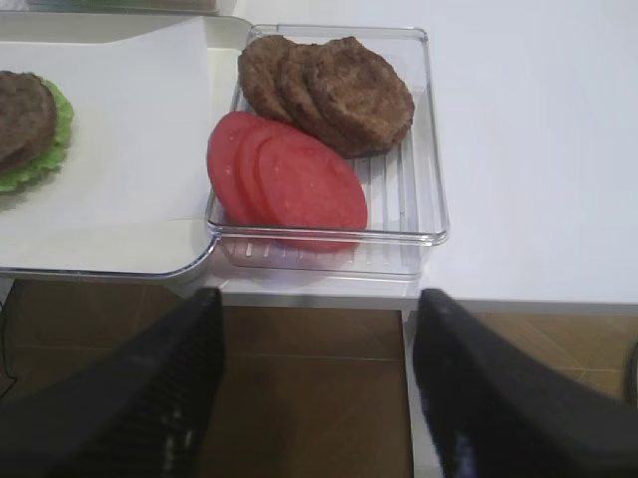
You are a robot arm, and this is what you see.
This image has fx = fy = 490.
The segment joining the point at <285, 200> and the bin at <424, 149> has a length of 13 centimeters.
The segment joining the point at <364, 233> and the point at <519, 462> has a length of 20 centimeters.
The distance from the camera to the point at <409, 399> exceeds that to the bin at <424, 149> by 69 centimeters.
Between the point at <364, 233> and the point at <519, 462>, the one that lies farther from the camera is the point at <364, 233>.
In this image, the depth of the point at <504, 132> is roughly 37 centimeters.
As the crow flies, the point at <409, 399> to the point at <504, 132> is 81 centimeters.
